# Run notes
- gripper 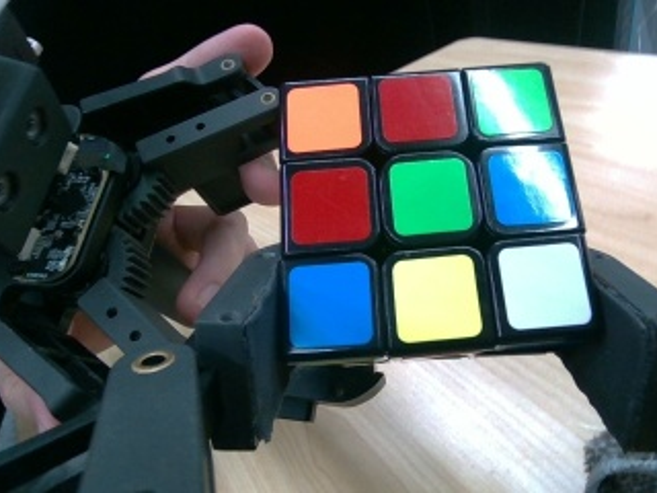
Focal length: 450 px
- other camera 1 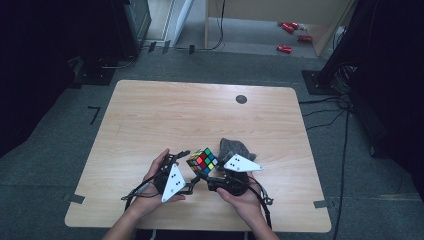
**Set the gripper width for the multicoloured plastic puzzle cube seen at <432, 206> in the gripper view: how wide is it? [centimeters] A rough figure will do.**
6 centimeters

